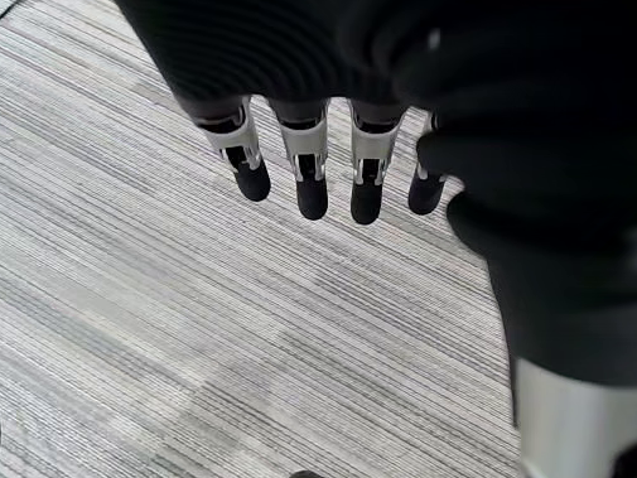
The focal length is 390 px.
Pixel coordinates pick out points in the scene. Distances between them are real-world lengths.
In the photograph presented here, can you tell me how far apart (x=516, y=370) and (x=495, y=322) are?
1.732 ft

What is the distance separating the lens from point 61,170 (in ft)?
2.242

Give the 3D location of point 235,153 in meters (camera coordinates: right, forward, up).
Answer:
(-0.031, 0.154, 0.032)

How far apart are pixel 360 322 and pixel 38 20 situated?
866 millimetres

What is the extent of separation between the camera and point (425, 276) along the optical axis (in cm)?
58.0

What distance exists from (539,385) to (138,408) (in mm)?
544

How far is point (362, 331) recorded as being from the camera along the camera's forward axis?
54.3 centimetres

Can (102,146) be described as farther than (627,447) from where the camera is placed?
Yes

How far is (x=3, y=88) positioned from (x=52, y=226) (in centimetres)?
32.1

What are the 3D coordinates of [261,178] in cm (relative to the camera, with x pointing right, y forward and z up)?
(-2.5, 18.4, 2.7)

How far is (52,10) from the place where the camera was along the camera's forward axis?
86.3cm

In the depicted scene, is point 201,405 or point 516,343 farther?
point 201,405

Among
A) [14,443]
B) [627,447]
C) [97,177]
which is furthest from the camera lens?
[97,177]

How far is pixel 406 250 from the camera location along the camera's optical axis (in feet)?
1.973

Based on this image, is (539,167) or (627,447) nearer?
(539,167)

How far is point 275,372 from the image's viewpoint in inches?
20.44

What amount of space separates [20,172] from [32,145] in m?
0.054

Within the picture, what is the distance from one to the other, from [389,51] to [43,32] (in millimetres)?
1014

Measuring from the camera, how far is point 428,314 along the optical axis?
0.552 metres

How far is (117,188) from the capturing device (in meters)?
0.665

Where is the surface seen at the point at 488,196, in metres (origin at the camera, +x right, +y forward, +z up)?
(0.025, 0.057, 0.006)

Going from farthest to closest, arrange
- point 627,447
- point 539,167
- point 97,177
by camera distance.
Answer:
point 97,177, point 627,447, point 539,167

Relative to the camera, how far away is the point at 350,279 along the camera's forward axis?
1.899 feet
